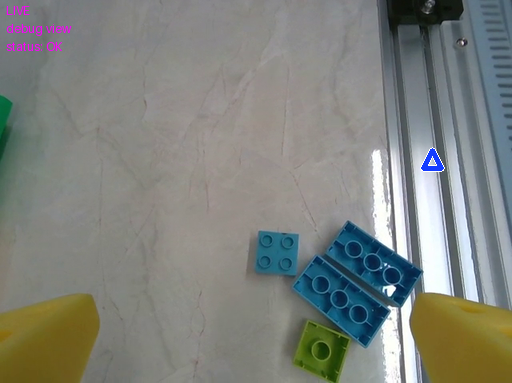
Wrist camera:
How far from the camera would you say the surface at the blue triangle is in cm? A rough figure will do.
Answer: 27 centimeters
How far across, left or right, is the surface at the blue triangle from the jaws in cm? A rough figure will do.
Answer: right by 16 centimeters
